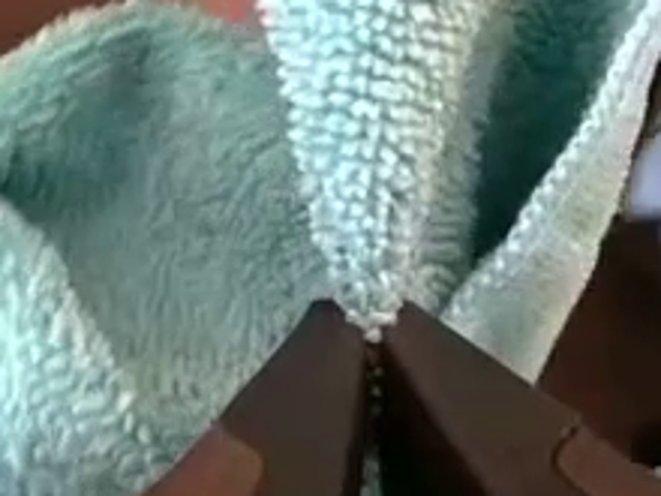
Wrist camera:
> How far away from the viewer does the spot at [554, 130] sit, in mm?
~121 millimeters
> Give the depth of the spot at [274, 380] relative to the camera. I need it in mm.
~84 millimeters
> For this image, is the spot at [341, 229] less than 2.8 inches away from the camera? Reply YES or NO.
NO
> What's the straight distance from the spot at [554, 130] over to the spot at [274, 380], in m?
~0.055 meters
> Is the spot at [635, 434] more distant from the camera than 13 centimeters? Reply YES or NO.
YES
